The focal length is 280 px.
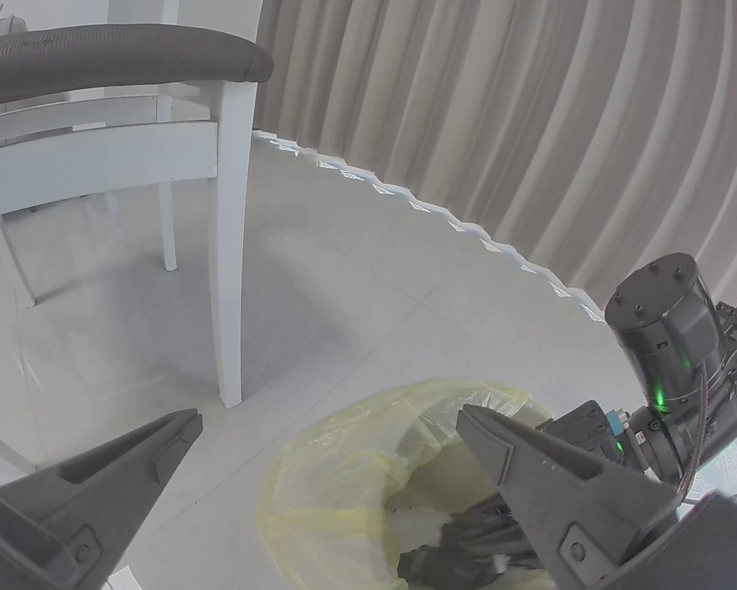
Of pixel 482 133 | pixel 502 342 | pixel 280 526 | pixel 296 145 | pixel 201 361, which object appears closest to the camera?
pixel 280 526

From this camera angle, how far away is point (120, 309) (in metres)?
0.43

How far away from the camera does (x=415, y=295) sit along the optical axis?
0.77 metres

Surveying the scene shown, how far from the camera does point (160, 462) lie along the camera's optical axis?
6.3 cm

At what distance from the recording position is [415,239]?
41.19 inches

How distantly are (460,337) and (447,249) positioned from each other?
473mm

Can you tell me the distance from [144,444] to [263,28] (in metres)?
2.33

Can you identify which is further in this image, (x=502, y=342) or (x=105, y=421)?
(x=502, y=342)

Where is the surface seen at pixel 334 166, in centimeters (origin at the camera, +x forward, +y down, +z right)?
(154.8, -76.0, -18.8)

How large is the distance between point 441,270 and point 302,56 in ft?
5.03

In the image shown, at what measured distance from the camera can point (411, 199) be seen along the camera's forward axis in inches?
55.33

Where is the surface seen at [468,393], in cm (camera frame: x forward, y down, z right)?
(24.8, 9.0, 9.2)

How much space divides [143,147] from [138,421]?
0.40 metres

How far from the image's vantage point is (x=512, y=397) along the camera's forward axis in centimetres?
26.0

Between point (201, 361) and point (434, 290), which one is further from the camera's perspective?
point (434, 290)

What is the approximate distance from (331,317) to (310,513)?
1.515ft

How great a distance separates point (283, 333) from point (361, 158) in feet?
4.08

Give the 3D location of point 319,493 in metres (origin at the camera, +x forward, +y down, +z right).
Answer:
(0.172, 0.140, -0.029)

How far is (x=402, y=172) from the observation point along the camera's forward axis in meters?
1.39

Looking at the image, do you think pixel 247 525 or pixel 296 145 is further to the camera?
pixel 296 145

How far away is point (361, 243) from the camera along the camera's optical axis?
0.91m

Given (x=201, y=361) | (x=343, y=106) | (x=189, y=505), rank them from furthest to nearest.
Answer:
(x=343, y=106) > (x=201, y=361) > (x=189, y=505)

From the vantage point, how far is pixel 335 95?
1327 millimetres
